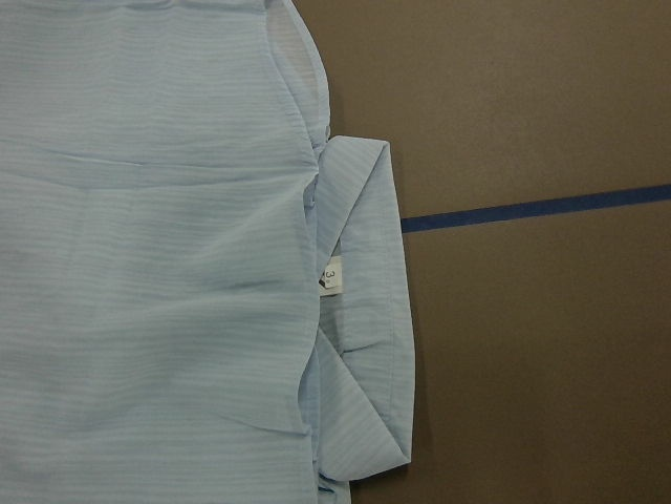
From where the picture was taken, point column 37, row 230 is about 355 mm away.
From where the picture was taken, the shirt at pixel column 158, row 264 is about 328 mm away.
From where the picture was taken, point column 280, row 240 is about 321 mm away.
From where the picture was taken, point column 444, row 236 is about 307 mm away.
From where the picture was taken, point column 383, row 459 is about 272 mm away.
From where the picture was taken, point column 288, row 473 is about 279 mm away.
